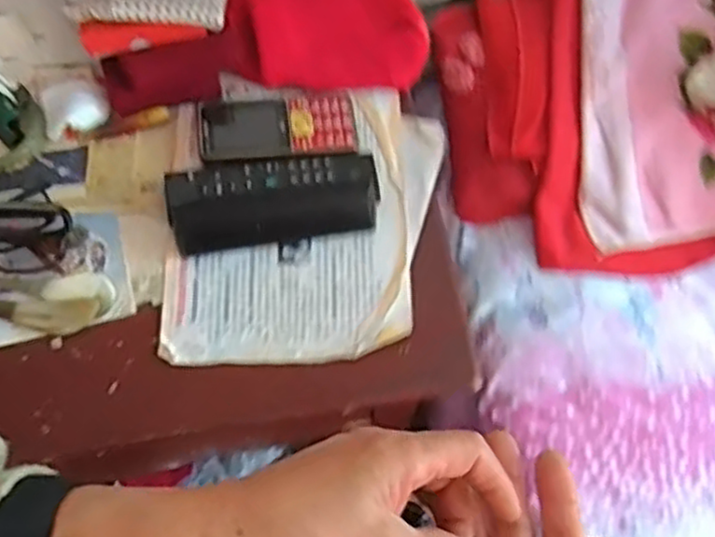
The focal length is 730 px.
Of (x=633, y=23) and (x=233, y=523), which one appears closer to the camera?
(x=233, y=523)

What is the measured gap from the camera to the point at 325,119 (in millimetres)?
583

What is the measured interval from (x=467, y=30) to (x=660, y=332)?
392 millimetres

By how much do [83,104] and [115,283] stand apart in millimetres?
144

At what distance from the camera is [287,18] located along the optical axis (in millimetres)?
587

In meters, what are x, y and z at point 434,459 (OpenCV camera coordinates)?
(0.033, 0.082, 0.316)

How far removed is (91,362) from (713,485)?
600 mm

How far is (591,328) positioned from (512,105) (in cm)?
25.3

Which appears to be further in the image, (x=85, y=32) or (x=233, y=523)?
(x=85, y=32)

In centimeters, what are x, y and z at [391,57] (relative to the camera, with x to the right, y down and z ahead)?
(2.8, -17.6, 60.7)

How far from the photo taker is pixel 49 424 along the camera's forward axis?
50.7 centimetres

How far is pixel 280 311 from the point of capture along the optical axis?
53.8 cm

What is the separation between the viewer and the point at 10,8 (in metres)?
0.58

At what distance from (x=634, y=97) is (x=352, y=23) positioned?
36.2cm

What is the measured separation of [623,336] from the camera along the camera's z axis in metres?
0.77

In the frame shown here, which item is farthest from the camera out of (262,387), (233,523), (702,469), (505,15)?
(505,15)

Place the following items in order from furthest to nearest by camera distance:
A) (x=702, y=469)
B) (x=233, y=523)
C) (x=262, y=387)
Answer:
(x=702, y=469) → (x=262, y=387) → (x=233, y=523)

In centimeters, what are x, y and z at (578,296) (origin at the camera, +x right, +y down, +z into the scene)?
(23.6, 3.0, 77.6)

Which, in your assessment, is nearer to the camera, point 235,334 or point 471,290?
point 235,334

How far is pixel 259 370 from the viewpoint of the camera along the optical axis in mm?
522

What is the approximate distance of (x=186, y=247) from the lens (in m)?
0.54

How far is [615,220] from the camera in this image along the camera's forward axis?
789 mm

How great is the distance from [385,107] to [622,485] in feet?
1.43
